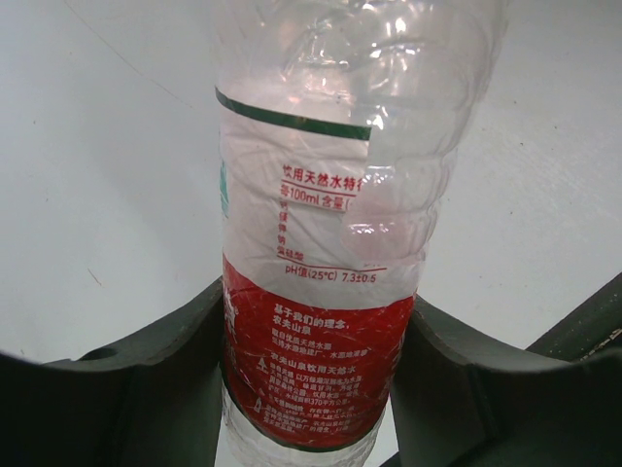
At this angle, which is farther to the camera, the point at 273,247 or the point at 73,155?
the point at 73,155

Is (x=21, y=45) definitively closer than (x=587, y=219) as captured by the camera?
No

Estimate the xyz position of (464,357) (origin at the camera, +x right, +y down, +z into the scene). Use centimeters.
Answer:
(3.0, 2.4, 7.5)

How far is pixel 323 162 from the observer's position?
0.070 metres

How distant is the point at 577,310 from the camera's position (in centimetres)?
26.6

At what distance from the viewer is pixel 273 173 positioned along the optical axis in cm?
7.3

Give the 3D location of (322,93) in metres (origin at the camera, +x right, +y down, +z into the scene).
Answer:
(0.001, -0.027, 0.071)

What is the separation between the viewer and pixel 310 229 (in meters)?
0.075

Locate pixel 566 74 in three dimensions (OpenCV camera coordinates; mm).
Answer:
(180, -116, 269)

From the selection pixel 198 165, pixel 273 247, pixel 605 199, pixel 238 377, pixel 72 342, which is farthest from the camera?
pixel 72 342

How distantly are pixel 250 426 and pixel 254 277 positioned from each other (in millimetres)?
48

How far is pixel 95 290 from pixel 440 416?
41.3cm

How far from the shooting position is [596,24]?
0.864 ft

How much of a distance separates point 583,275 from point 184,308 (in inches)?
10.91

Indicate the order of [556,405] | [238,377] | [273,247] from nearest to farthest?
[556,405] < [273,247] < [238,377]

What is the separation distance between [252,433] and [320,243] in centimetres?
6.5

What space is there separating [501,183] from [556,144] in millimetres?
45

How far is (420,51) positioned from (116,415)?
86 millimetres

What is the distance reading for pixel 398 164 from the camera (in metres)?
0.079

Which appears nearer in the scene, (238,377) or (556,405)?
(556,405)

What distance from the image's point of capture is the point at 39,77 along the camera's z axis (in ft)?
1.400

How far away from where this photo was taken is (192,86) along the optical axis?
36.4cm

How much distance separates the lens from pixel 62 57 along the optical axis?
1.365 ft
